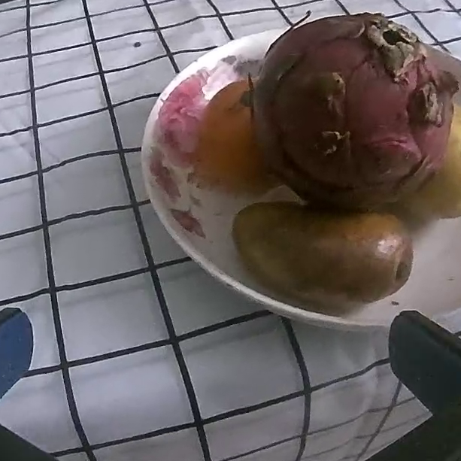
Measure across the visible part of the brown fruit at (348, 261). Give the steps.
Physical size ~ 6.8 cm
Opposite edges: (237, 247), (410, 269)
Apparent size = sqrt((410 - 237)**2 + (269 - 247)**2) = 174 px
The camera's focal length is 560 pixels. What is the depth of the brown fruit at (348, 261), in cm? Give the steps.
Distance from the camera = focal length * physical size / apparent size = 560 * 6.8 / 174 = 21.9 cm
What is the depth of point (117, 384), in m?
0.210
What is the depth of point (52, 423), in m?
0.199
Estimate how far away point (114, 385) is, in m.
0.210
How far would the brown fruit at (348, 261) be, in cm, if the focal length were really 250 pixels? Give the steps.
Distance from the camera = focal length * physical size / apparent size = 250 * 6.8 / 174 = 9.8 cm
